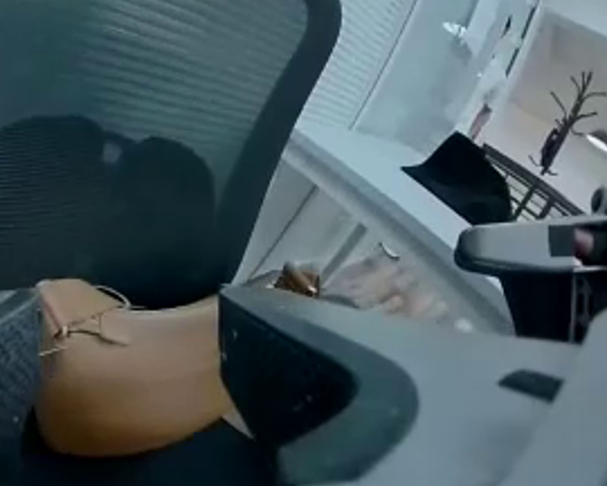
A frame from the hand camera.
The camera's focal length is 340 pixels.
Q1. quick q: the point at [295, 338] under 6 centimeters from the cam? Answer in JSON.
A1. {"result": false}

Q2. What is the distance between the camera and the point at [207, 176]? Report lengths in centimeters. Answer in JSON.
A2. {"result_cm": 42.5}

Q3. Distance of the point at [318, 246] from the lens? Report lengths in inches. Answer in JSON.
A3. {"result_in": 62.8}

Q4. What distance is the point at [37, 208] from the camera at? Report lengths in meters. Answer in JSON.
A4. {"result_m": 0.280}

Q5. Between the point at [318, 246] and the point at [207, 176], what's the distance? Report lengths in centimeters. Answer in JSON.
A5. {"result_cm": 118.8}

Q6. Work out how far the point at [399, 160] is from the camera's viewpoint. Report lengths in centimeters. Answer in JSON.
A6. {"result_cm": 105.0}

